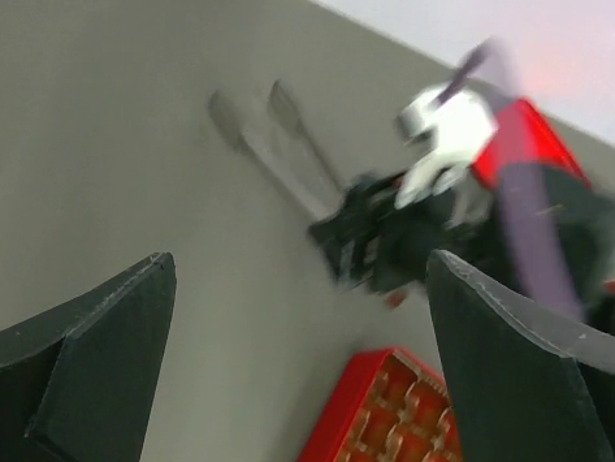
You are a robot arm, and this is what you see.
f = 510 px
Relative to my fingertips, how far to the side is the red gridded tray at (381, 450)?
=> Right 7.7 centimetres
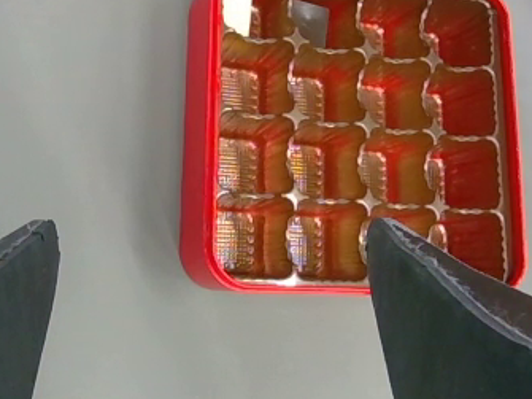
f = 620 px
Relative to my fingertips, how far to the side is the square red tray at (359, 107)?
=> Right 8.7 centimetres
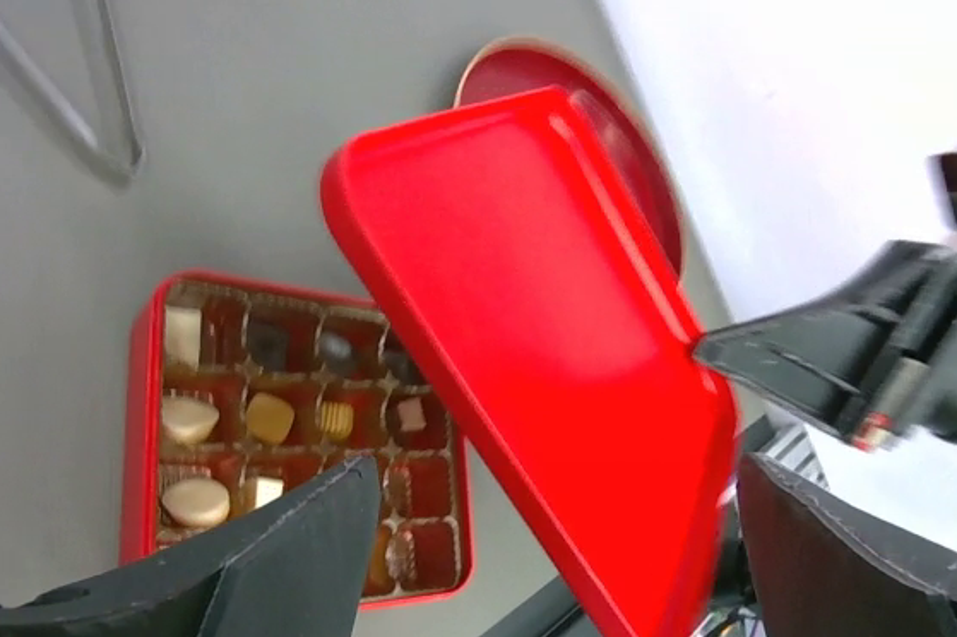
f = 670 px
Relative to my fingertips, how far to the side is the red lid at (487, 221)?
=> Left 2.5 centimetres
